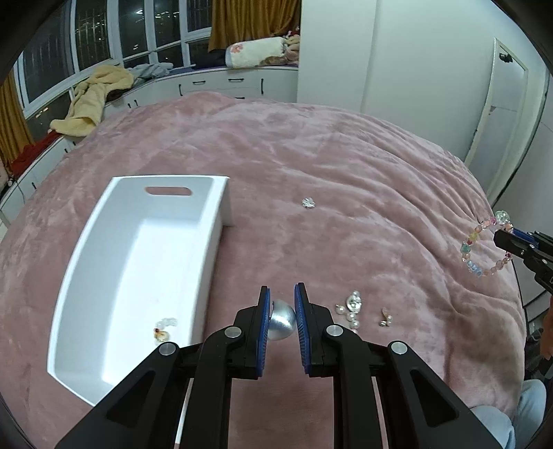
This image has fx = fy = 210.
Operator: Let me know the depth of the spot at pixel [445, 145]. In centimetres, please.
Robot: 101.7 centimetres.
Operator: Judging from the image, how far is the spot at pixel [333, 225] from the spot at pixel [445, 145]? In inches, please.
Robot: 55.3 inches.
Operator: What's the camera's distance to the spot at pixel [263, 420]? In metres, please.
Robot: 0.171 metres.
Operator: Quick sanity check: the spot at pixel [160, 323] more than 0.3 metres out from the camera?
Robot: No.
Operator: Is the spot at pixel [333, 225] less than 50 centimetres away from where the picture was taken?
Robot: Yes.
